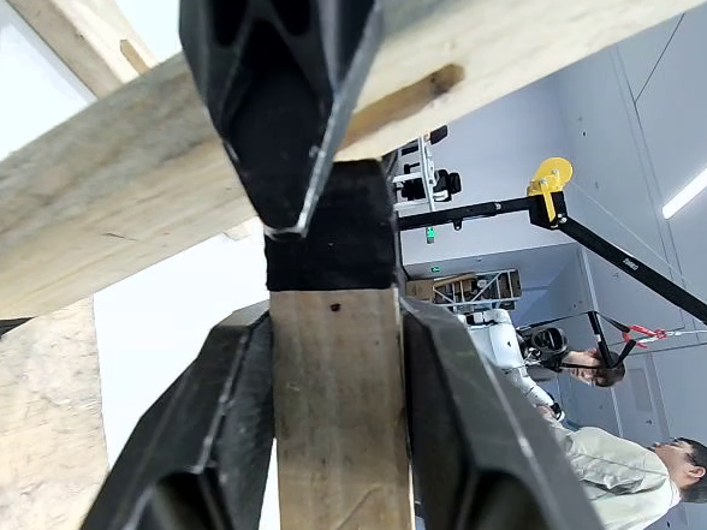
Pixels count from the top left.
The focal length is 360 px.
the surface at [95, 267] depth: 92 mm
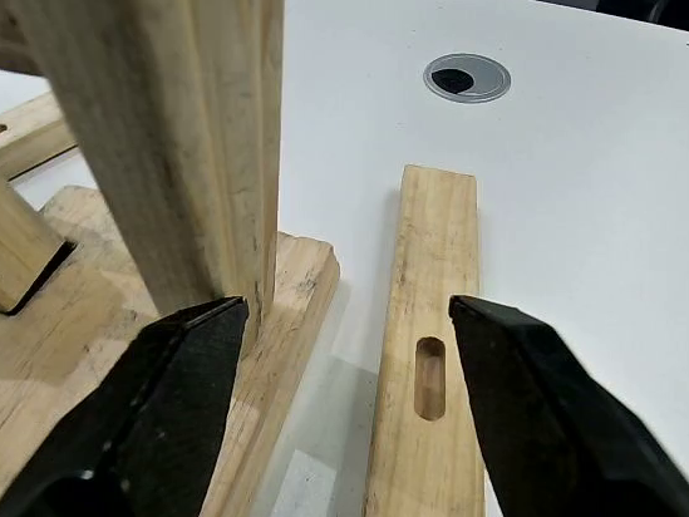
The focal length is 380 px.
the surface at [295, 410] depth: 145 mm
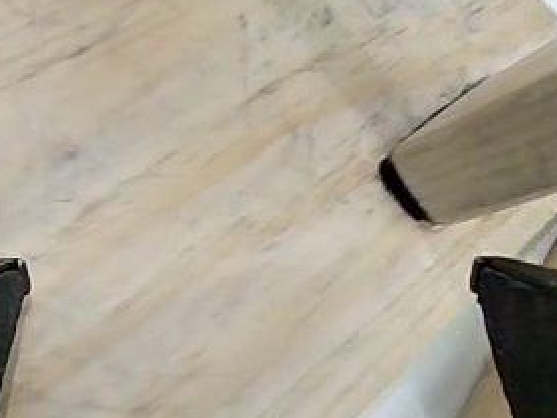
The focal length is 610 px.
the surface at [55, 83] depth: 118 mm
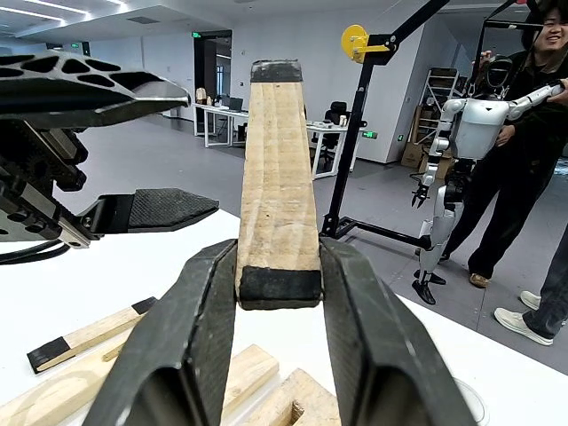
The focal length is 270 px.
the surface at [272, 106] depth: 139 mm
